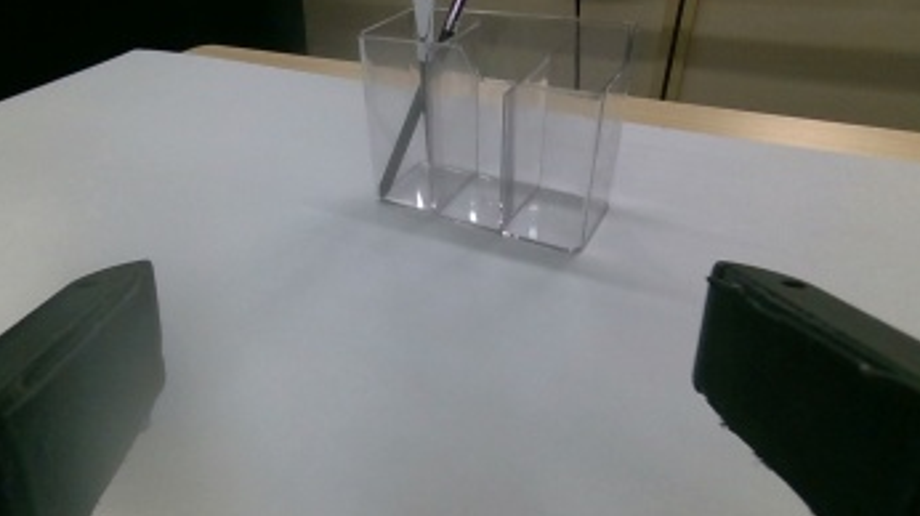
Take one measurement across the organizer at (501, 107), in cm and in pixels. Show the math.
Actual span ≈ 11.4 cm
Edge pixels: (473, 223), (499, 15)
Apparent span = sqrt((499 - 473)^2 + (223 - 15)^2) = 210 px
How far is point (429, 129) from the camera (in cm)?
30.3
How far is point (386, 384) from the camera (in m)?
0.236
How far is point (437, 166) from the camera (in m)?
0.313
